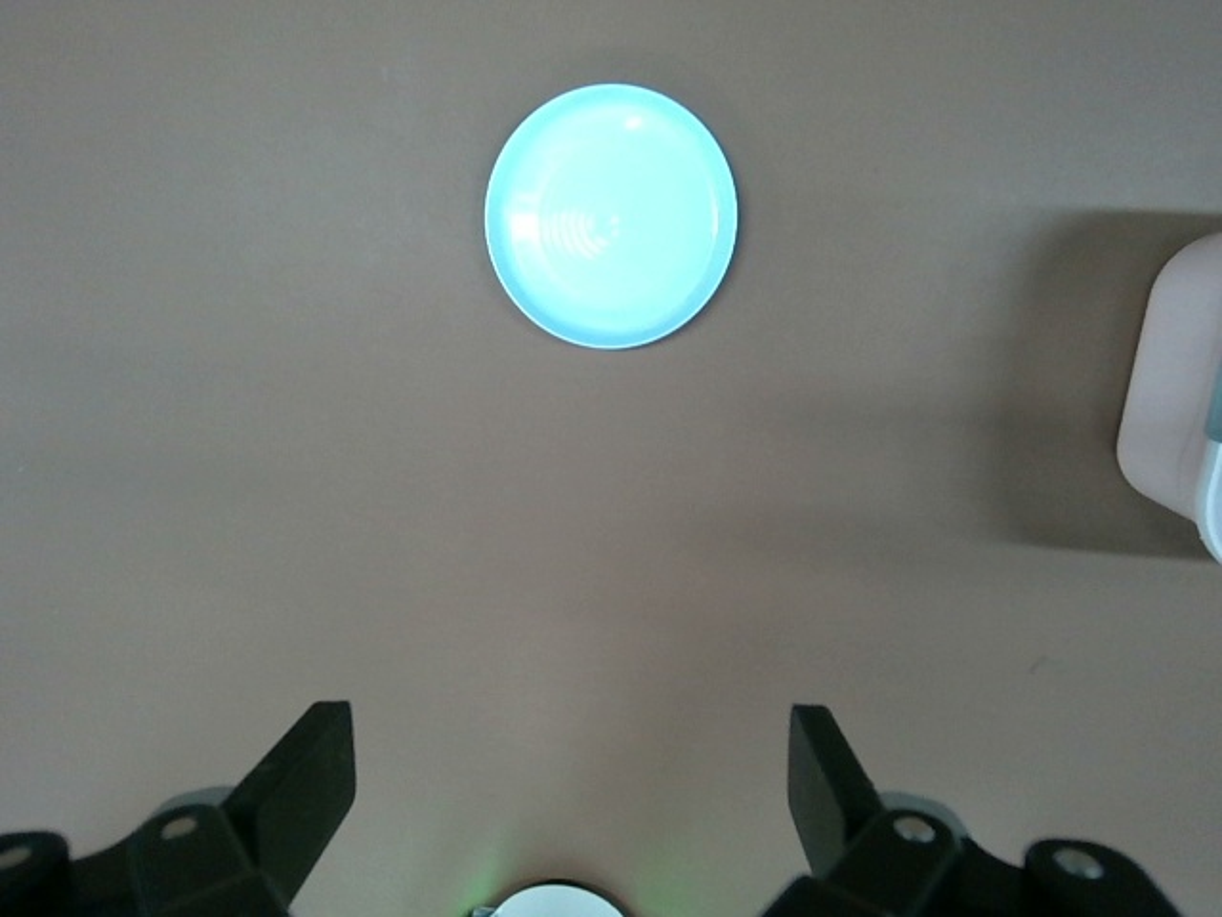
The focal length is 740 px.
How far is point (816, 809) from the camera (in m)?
0.131
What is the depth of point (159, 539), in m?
0.645
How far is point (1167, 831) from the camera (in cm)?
64.2
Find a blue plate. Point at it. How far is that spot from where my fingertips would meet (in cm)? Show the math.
Where the fingertips would meet: pixel (570, 746), depth ≈ 16.4 cm
Blue plate: pixel (613, 205), depth ≈ 54.7 cm
Forward = object depth - fingertip depth = 54.7 - 16.4 = 38.3 cm
Right of the fingertips ≈ 0.8 cm
Down from the fingertips ≈ -25.5 cm
Distance = √(forward² + right² + down²) = √(38.3² + 0.8² + (-25.5)²) = 46.0 cm
